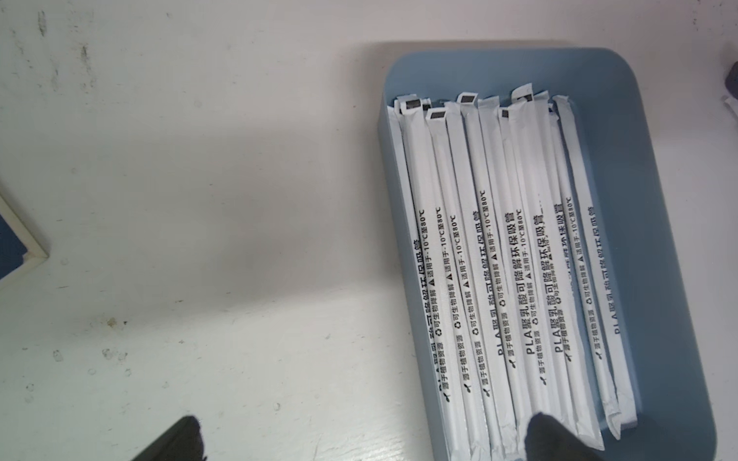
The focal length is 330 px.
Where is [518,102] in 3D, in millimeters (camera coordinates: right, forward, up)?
(111, 247, 89)

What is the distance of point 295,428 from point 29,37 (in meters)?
0.25

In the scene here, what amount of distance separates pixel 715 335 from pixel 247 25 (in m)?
0.42

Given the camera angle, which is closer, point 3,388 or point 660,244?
point 3,388

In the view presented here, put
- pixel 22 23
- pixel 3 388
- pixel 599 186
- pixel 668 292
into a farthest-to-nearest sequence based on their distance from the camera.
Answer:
pixel 599 186
pixel 668 292
pixel 22 23
pixel 3 388

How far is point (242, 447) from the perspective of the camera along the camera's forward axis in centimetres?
18.0

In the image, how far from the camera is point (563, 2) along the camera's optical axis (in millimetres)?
282

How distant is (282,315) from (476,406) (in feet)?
0.44

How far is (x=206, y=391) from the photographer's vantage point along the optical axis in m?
0.18

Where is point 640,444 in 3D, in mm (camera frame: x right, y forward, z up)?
(192, 222, -142)

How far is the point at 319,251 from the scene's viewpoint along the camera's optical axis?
20.5cm

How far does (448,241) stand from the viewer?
21.9cm

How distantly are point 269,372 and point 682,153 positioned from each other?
0.38 meters

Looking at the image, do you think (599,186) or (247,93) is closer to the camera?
(247,93)

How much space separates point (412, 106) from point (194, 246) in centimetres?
15.8

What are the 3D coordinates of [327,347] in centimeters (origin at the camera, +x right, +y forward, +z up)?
(-2.5, 19.8, -6.7)

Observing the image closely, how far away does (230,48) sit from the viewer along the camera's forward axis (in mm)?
212

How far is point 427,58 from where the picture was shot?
20.0 cm

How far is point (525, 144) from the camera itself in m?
0.24

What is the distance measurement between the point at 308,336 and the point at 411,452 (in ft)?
0.31

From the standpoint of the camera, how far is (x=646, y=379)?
0.772 feet

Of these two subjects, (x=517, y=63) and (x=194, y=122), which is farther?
(x=517, y=63)

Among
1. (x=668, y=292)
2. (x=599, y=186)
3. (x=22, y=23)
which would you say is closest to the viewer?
(x=22, y=23)
